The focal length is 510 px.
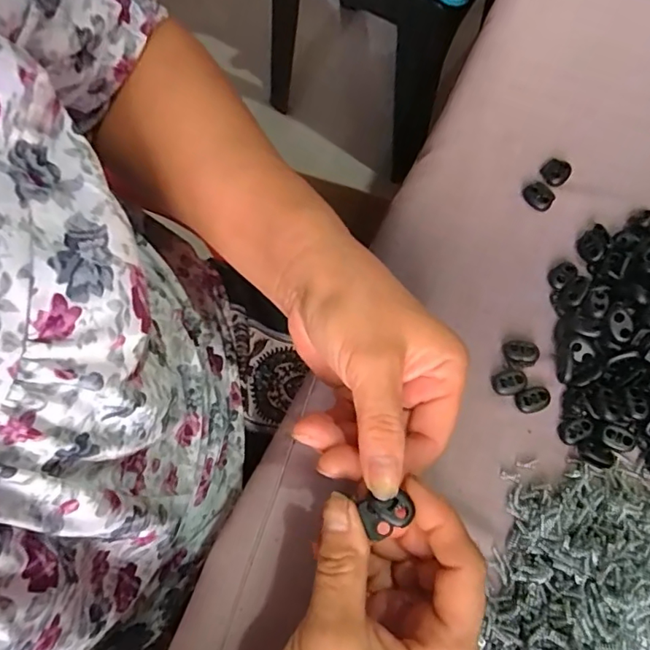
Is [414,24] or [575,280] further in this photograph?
[414,24]

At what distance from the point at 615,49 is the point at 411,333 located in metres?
0.356

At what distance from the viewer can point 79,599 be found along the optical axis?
237 millimetres

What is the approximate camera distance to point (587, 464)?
281 mm

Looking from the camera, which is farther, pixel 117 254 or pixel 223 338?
pixel 223 338

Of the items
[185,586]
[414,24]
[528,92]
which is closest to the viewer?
[185,586]

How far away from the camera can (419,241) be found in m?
0.355

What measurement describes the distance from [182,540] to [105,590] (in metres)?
0.093

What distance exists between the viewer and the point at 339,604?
0.621 ft

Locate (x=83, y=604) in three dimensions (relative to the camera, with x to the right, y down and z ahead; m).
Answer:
(-0.113, 0.133, 0.242)

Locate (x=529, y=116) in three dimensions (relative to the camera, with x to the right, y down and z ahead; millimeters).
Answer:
(159, -158, 400)

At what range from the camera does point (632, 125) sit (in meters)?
0.390

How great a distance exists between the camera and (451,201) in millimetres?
369

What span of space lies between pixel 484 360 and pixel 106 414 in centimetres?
21.4

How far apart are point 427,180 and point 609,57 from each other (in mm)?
194

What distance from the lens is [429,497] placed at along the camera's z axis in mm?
208

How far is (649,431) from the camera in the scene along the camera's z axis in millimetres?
282

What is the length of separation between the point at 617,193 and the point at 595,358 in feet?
0.432

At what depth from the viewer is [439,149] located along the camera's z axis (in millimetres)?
382

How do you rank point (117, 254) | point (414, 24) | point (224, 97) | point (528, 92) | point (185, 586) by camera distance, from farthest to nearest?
point (414, 24) → point (528, 92) → point (185, 586) → point (224, 97) → point (117, 254)

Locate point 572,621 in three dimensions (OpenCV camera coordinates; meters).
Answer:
(0.122, 0.146, 0.226)

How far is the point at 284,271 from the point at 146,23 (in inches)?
6.47

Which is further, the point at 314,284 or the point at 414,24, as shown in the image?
the point at 414,24
